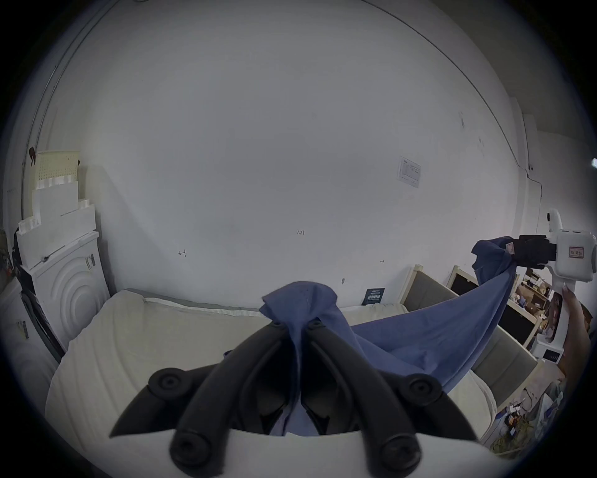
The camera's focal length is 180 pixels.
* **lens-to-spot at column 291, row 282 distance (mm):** 1023
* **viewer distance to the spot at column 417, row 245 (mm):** 1180
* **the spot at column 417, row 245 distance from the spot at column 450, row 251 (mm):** 608
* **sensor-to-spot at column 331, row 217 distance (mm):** 963
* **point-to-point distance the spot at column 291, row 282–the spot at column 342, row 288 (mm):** 358
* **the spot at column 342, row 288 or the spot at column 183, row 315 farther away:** spot at column 342, row 288
